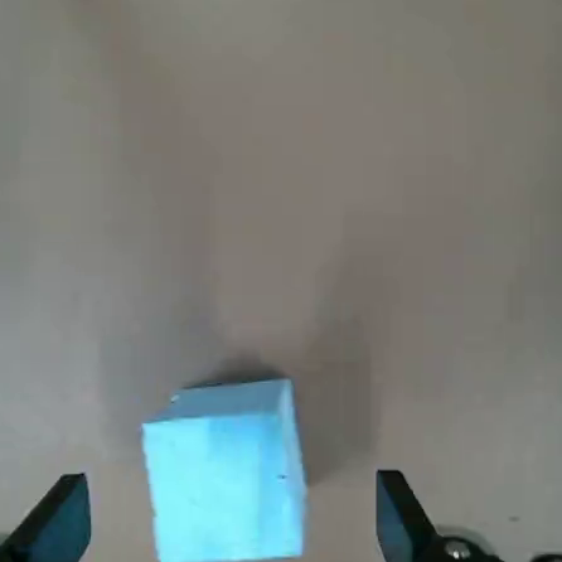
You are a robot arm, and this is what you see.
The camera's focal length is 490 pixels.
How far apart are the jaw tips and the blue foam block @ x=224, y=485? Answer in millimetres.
About 43 mm
